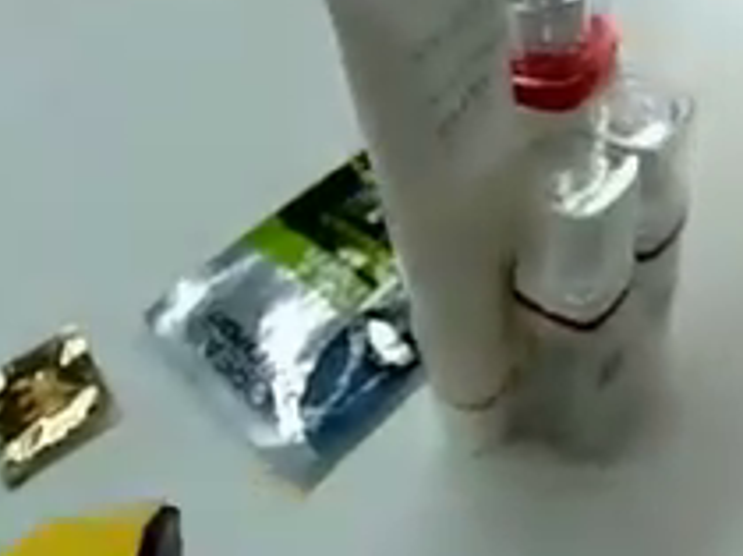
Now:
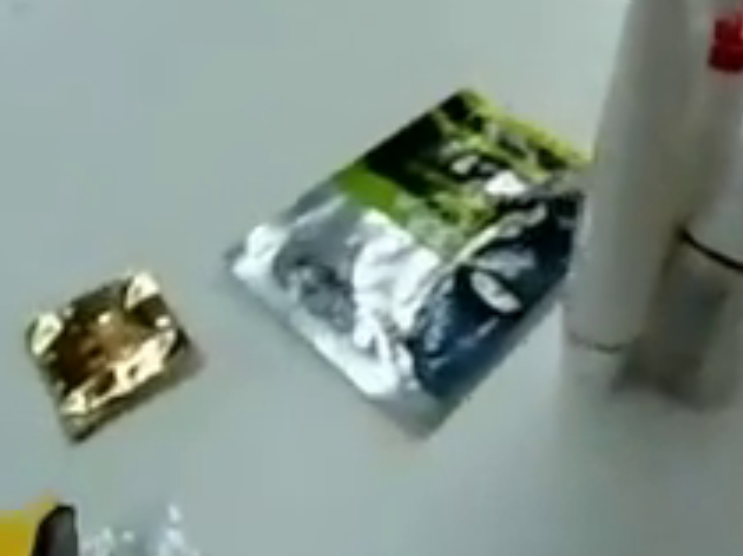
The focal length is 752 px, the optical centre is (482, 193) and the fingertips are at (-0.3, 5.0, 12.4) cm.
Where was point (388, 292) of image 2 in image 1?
[286, 347]
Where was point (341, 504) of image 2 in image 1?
[227, 552]
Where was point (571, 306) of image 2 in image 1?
[423, 363]
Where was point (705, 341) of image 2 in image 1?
[569, 397]
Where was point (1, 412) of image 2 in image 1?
out of view
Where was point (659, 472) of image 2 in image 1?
[548, 524]
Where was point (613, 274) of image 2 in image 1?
[452, 333]
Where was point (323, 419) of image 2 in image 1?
[220, 471]
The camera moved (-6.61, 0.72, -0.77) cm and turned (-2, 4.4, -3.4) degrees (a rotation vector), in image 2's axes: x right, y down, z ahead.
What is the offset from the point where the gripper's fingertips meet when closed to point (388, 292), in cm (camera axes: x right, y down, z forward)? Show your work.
Same point in image 1: (286, 347)
Lens distortion: small
Corrected for the turn = (286, 347) rotated by (2, -4.4, 3.4) degrees = (216, 309)
Shift in x = 216 - 388 = -172 px
Pixels from centre = 216 - 482 = -266 px
Depth = (focal length · move right - pixels from centre · move ahead) / shift = (752 · (-6.61) - (-266) · (-0.77)) / (-172) = (-4970.72 - 204.82) / (-172) = -5175.54 / (-172) = 30.1 cm
Right of the camera = (x - centre x) · depth / focal length = (388 - 482) · 30.1 / 752 = -3.8 cm
Down from the camera = (y - centre y) · depth / focal length = (292 - 193) · 30.1 / 752 = 4.0 cm
From the fingertips = (right, down, depth) - fingertips = (-3.8, 4.0, 30.1) - (-0.3, 5.0, 12.4) = (-3.5, -1.0, 17.7) cm
Between the fingers? no
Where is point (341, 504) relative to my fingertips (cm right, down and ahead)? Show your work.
Same point in image 1: (227, 552)
Lens distortion: too large to triangulate
Depth ≈ 23.2 cm
Right of the camera ≈ -4.7 cm
Down from the camera ≈ 10.4 cm
From the fingertips = (right, down, depth) - fingertips = (-4.7, 10.4, 23.2) - (-0.3, 5.0, 12.4) = (-4.4, 5.4, 10.8) cm
Between the fingers? no
